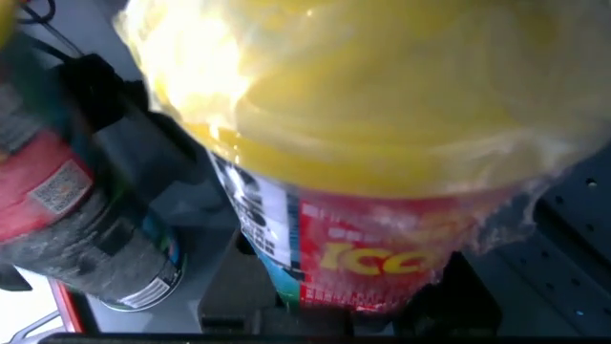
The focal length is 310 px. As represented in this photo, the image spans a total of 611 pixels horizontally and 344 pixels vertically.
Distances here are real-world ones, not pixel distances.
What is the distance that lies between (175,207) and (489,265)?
0.900 ft

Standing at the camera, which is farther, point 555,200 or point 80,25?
point 80,25

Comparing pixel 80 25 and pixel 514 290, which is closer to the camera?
pixel 514 290

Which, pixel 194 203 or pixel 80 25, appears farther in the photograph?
pixel 80 25

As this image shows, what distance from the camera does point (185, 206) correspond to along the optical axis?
263 millimetres

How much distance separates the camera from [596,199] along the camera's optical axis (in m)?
0.204

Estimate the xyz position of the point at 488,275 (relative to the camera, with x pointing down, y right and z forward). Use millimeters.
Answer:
(91, 161, 267)

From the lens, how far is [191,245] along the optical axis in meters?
0.247

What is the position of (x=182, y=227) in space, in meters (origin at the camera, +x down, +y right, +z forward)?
(0.047, -0.097, 0.254)

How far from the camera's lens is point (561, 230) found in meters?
0.229

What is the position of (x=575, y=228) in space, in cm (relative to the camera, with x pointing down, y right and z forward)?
(4.2, 19.6, 22.1)

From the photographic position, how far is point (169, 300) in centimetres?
22.5

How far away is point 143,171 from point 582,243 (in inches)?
13.80

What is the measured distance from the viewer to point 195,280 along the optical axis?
234 mm

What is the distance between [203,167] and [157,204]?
0.051 meters

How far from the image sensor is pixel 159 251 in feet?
0.684

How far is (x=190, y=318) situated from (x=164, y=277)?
3.5cm

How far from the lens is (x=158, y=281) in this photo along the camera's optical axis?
0.214m

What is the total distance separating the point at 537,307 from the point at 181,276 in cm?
29.3

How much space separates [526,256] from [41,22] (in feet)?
1.817

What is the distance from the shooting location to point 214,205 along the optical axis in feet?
0.873
